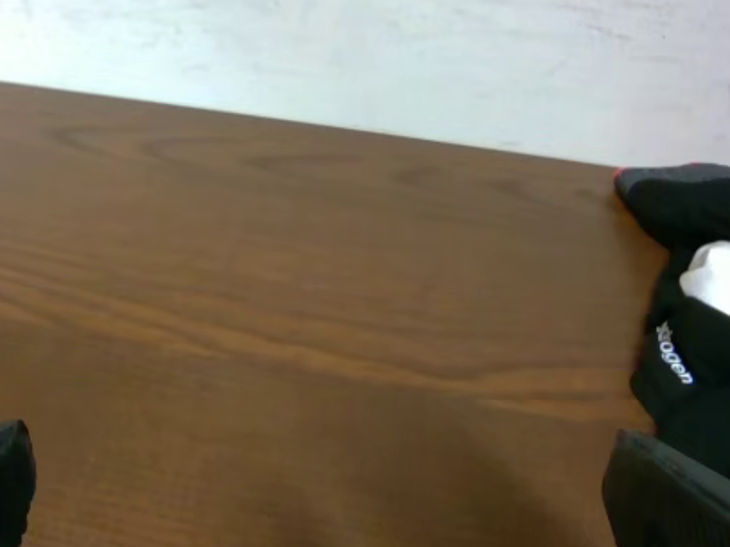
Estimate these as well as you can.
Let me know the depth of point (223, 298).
About 14.5 inches from the camera.
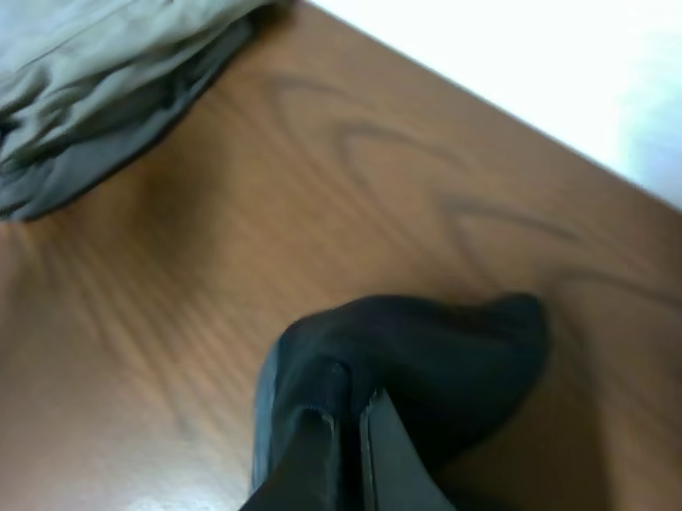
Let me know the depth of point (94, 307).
About 14.1 inches from the camera.
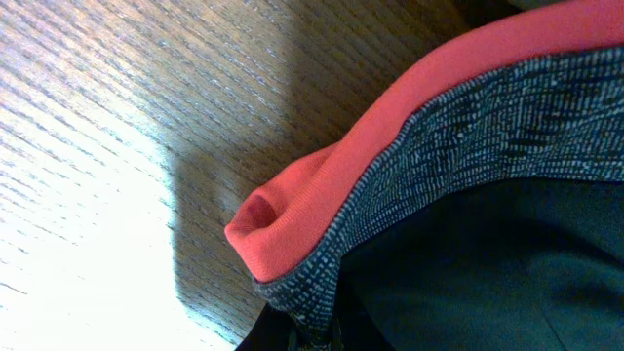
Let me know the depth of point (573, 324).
About 4.5 inches from the camera.
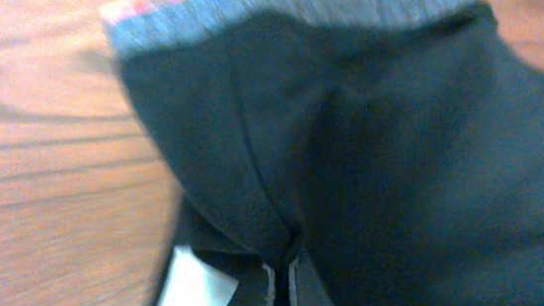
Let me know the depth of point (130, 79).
About 7.9 inches from the camera.
